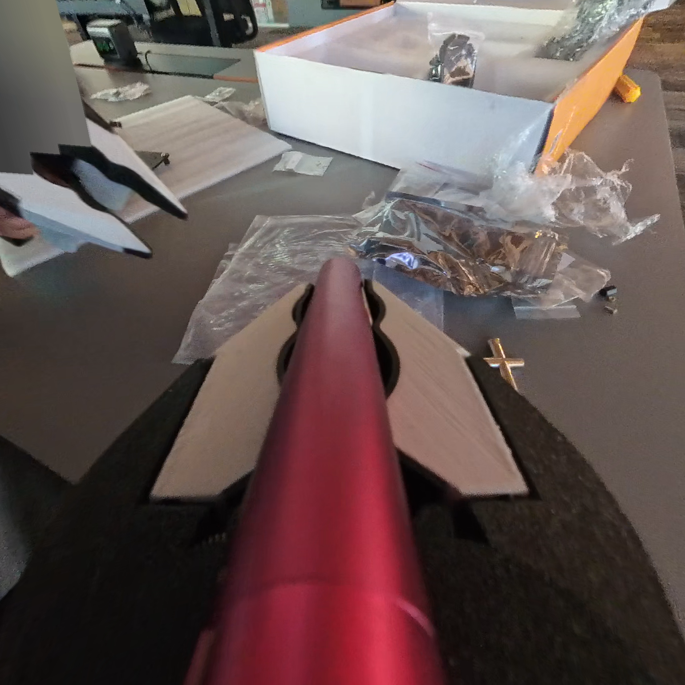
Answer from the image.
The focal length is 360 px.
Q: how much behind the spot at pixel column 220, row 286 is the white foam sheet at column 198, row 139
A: Approx. 16.4 centimeters
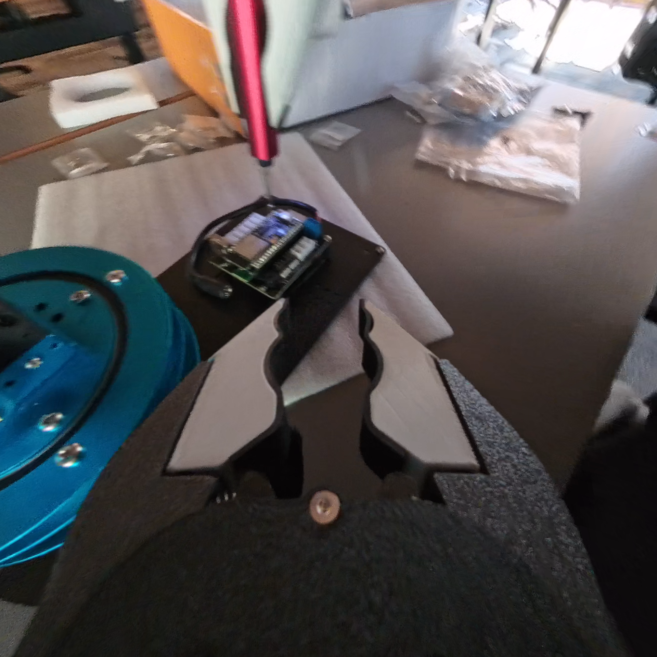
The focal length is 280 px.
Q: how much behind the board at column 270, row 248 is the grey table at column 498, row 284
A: Approx. 4.1 centimeters
